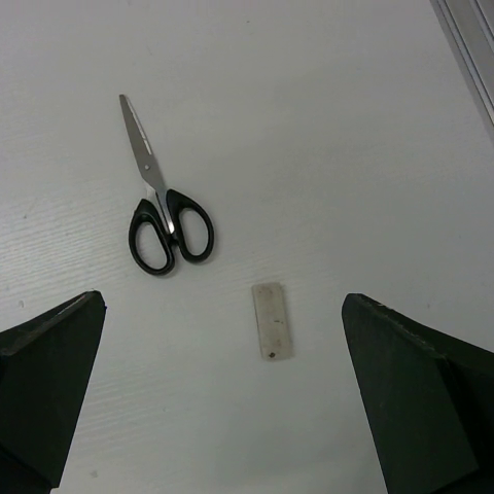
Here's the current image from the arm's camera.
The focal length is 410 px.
<question>Please report the distance between the lens and the small pale eraser. Give it in centimeters.</question>
<answer>28.7</answer>
<question>I'm curious how wide the small pale eraser is. Give it in centimeters.</question>
<answer>2.1</answer>
<question>Along its longest axis, how long is the small pale eraser, in centimeters?</question>
<answer>5.4</answer>
